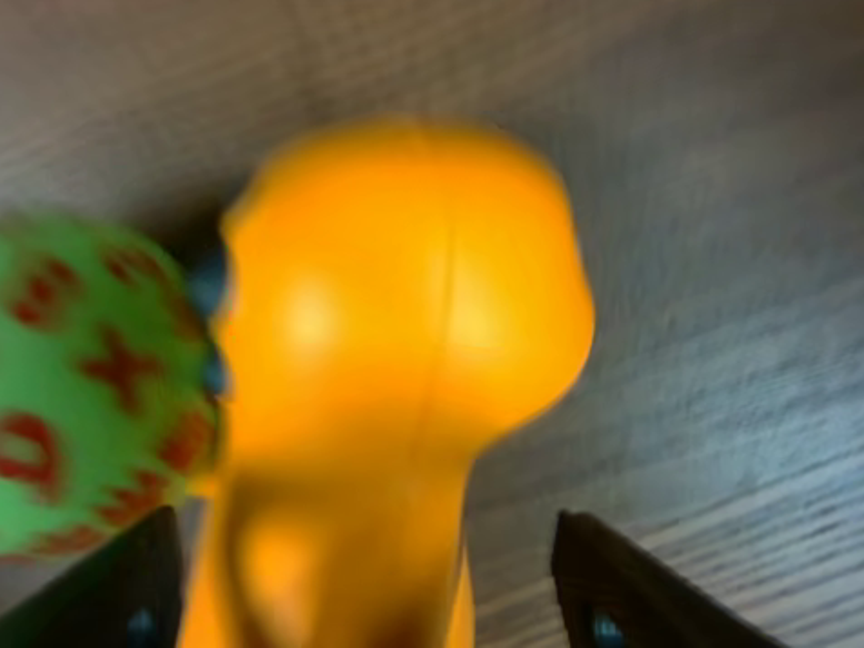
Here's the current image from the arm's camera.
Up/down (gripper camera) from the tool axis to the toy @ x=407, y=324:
up
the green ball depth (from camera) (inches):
3
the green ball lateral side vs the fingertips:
left
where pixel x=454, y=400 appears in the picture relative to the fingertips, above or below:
above
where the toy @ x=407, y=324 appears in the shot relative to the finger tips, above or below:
above
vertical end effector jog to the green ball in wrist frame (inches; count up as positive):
1
